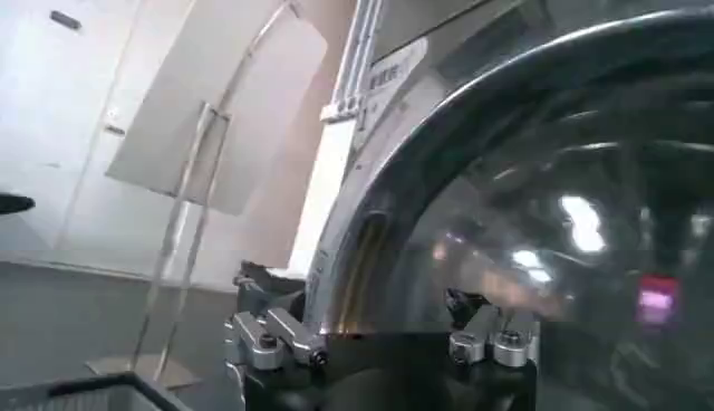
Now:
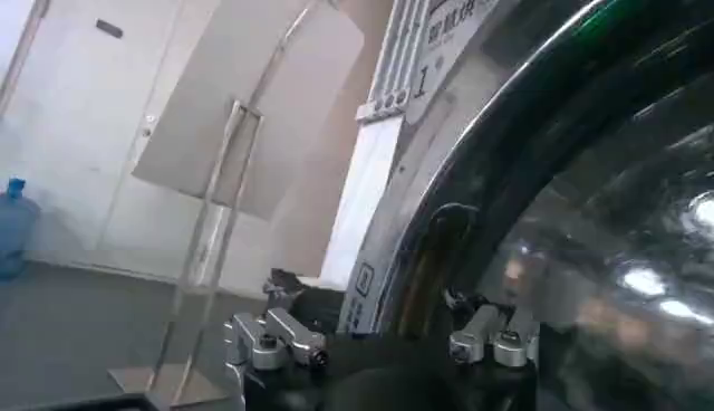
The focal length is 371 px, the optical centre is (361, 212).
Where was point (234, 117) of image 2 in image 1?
[205, 120]
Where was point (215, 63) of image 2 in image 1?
[186, 68]
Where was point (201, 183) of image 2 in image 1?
[173, 182]
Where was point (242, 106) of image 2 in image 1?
[213, 109]
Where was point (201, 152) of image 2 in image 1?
[173, 152]
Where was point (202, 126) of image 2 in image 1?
[174, 128]
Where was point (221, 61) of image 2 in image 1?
[192, 67]
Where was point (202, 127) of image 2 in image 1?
[174, 129]
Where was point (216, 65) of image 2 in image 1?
[187, 70]
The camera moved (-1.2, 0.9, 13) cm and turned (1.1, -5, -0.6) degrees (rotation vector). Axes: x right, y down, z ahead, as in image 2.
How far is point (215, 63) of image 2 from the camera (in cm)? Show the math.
Match in image 1: (186, 68)
Lens distortion: small
Corrected for the turn = (186, 68) rotated by (-1.1, 5, 0.6) degrees = (227, 80)
Parallax in y = 80 − 63 = 17 px
Pixels from centre = 80 − 212 = -132 px
Depth = (focal length × move down − pixels from centre × move ahead) / parallax = (371 × 0.9 − (-132) × 13) / 17 = (333.9 − (-1716)) / 17 = 2049.9 / 17 = 120.6 cm
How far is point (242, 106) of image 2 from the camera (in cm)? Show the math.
Match in image 1: (213, 109)
Lens distortion: small
Corrected for the turn = (213, 109) rotated by (-1.1, 5, 0.6) degrees = (251, 118)
Parallax in y = 118 − 106 = 12 px
Pixels from centre = 118 − 212 = -94 px
Depth = (focal length × move down − pixels from centre × move ahead) / parallax = (371 × 0.9 − (-94) × 13) / 12 = (333.9 − (-1222)) / 12 = 1555.9 / 12 = 129.7 cm
